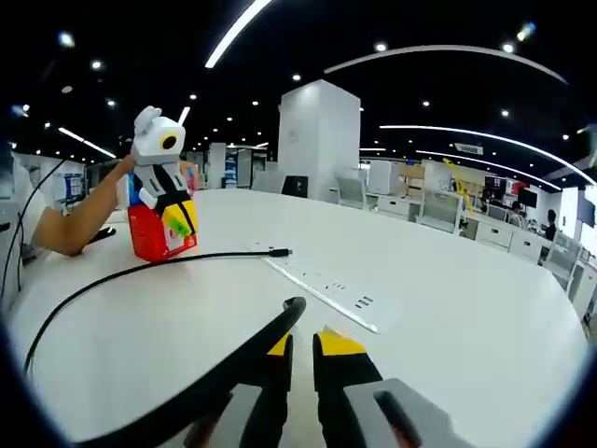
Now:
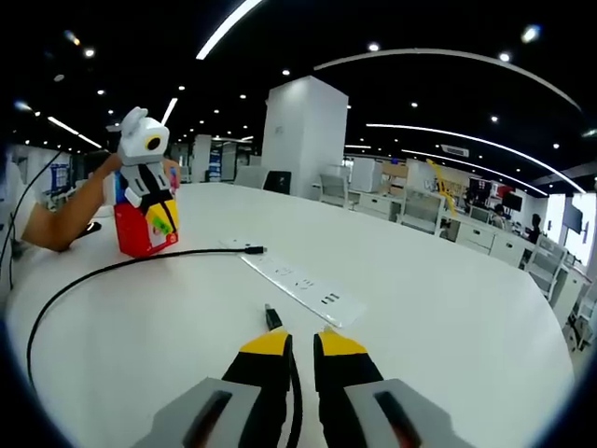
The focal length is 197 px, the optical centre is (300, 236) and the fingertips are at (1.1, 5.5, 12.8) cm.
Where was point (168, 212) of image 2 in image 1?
[186, 213]
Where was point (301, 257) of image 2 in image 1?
[328, 259]
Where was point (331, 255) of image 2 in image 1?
[358, 256]
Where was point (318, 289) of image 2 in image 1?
[350, 293]
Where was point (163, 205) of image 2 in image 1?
[181, 206]
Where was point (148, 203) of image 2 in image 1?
[164, 204]
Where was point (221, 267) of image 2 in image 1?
[244, 270]
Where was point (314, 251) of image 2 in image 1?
[341, 253]
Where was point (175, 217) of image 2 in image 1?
[194, 218]
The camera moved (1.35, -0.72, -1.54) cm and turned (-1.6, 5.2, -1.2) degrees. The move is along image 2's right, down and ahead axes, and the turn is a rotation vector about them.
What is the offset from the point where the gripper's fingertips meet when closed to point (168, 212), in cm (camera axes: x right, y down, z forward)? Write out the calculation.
Same point in image 1: (186, 213)
Lens distortion: too large to triangulate
Depth ≈ 23.3 cm
Right of the camera ≈ -18.8 cm
Down from the camera ≈ -3.4 cm
From the fingertips = (right, down, depth) - fingertips = (-18.8, -3.4, 23.3) - (1.1, 5.5, 12.8) = (-19.9, -8.9, 10.5) cm
Would closing now pinch that exact spot? no
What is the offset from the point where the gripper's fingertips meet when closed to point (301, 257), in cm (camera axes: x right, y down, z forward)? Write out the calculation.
Same point in image 1: (328, 259)
Lens distortion: small
With the camera's turn undone = (328, 259) rotated by (1.6, -5.2, 1.2) degrees = (309, 254)
Parallax in x = 309 - 301 = 8 px, too small to triangulate
Depth ≈ 34.8 cm
Right of the camera = (x - centre x) · depth / focal length = (301 - 300) · 34.8 / 197 = 0.2 cm
Down from the camera = (y - centre y) · depth / focal length = (257 - 236) · 34.8 / 197 = 3.7 cm
From the fingertips = (right, down, depth) - fingertips = (0.2, 3.7, 34.8) - (1.1, 5.5, 12.8) = (-0.9, -1.8, 22.0) cm
Would closing now pinch that exact spot? no
